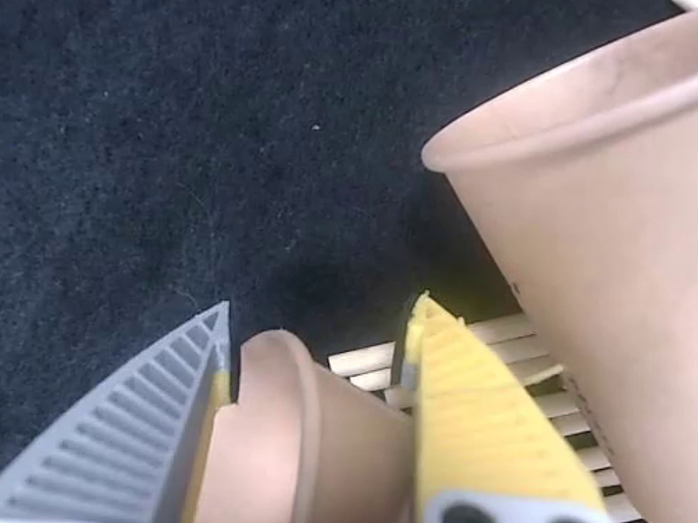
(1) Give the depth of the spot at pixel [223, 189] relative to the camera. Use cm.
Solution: 14.0 centimetres
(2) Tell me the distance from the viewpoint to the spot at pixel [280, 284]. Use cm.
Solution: 14.6 centimetres
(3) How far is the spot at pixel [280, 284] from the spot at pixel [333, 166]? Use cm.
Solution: 3.0 centimetres
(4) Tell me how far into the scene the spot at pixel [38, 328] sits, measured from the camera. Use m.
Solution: 0.139 metres
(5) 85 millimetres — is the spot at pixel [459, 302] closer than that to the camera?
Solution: no
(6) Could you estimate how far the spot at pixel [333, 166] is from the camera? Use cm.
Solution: 14.3 centimetres
